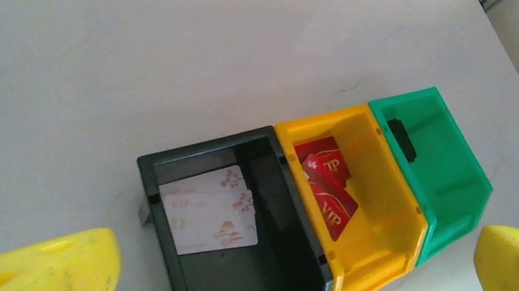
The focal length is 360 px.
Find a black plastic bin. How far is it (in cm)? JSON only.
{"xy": [273, 285], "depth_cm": 33.8}
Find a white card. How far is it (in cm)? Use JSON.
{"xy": [212, 221], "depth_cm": 33.5}
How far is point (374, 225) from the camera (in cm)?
39.9
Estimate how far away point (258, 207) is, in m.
0.36
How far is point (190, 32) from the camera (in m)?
0.43
